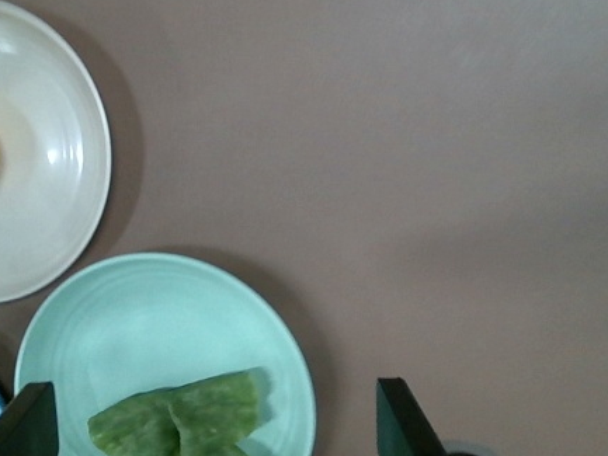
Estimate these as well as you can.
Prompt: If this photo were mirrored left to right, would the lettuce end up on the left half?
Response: no

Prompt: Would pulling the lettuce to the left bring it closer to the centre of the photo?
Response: no

